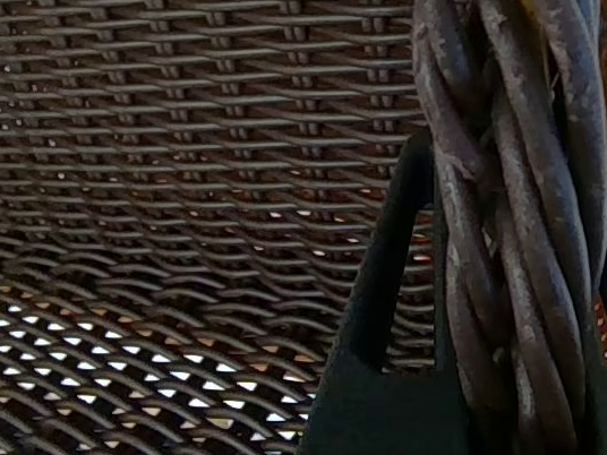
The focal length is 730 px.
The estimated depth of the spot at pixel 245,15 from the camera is 24 cm.
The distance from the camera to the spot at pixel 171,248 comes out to 29 cm.
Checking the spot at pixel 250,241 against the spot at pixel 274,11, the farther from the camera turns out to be the spot at pixel 250,241.
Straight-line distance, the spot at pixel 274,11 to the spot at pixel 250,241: 8 cm.
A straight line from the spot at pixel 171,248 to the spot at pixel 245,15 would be 10 cm long.
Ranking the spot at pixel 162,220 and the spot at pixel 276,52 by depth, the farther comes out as the spot at pixel 162,220.
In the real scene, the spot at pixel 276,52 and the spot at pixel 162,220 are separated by 8 cm, point to point.
